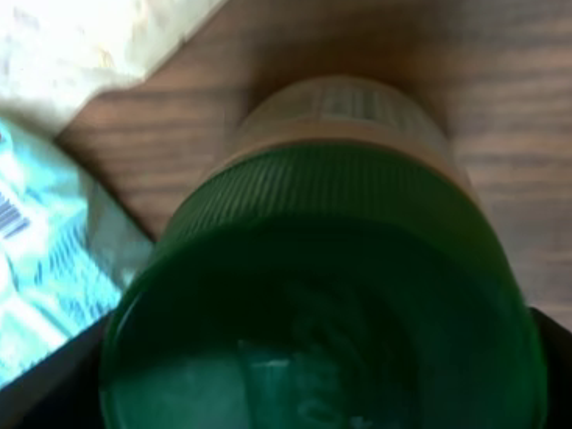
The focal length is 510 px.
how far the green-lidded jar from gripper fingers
Approximately 3.3 cm.
